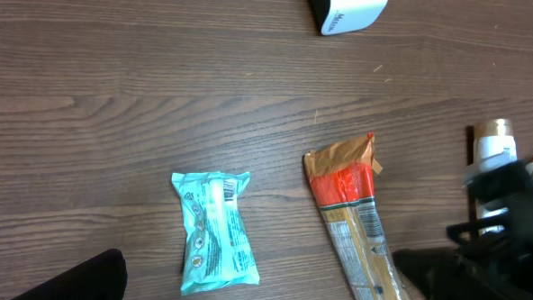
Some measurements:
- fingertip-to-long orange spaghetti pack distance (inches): 9.6
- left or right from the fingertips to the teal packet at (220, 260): left
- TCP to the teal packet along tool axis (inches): 6.2
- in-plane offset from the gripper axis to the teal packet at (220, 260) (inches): left 2.2, down 6.1
